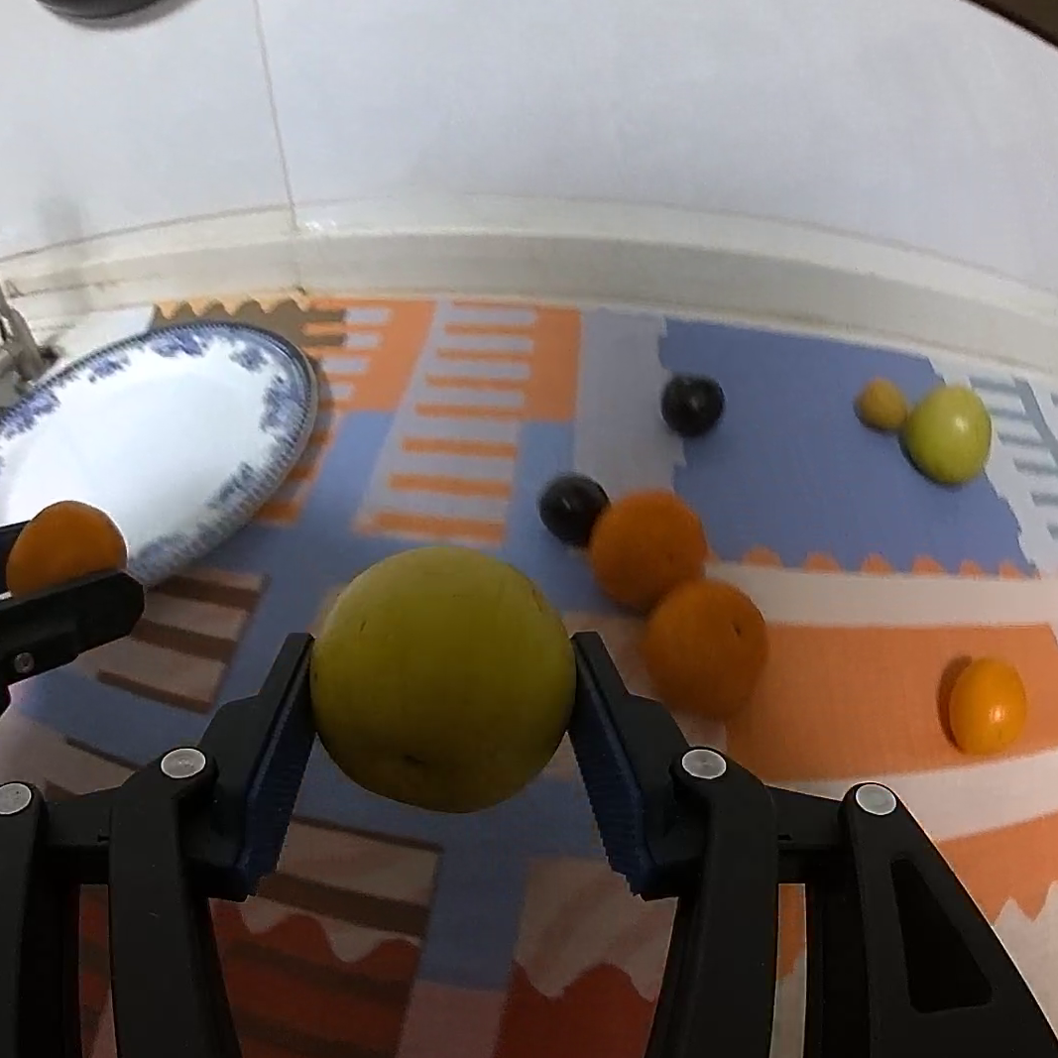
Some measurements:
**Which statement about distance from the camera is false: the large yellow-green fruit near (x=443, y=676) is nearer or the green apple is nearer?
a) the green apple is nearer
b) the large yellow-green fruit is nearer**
a

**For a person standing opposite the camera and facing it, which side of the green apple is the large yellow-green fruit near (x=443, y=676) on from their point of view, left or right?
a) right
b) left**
a

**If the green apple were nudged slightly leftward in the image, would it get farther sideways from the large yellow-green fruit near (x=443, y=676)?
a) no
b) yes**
a

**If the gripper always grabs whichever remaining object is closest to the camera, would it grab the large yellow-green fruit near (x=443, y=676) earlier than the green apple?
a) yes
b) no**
a

